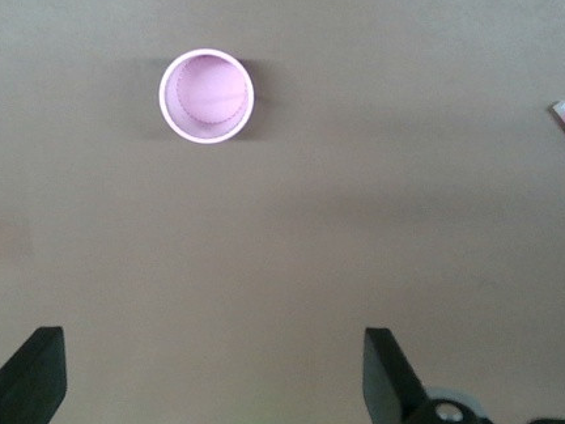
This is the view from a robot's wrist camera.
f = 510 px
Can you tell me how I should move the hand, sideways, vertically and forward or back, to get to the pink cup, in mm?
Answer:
35 mm to the left, 113 mm up, 422 mm forward
